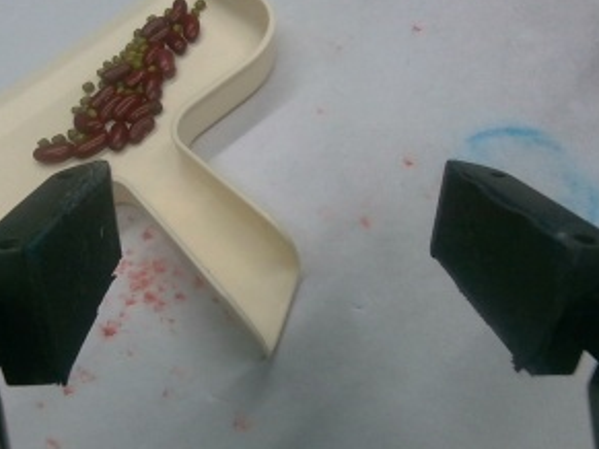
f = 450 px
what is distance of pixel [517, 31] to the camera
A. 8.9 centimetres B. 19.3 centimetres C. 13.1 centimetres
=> B.
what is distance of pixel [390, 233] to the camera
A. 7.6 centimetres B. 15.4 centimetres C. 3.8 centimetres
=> B.
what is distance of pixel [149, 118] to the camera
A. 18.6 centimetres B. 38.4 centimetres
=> A.
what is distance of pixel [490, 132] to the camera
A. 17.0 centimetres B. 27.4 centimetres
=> A.
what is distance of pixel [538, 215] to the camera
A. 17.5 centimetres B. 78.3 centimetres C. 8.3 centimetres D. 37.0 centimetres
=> C.
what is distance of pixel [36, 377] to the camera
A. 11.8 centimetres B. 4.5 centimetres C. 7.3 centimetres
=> C.
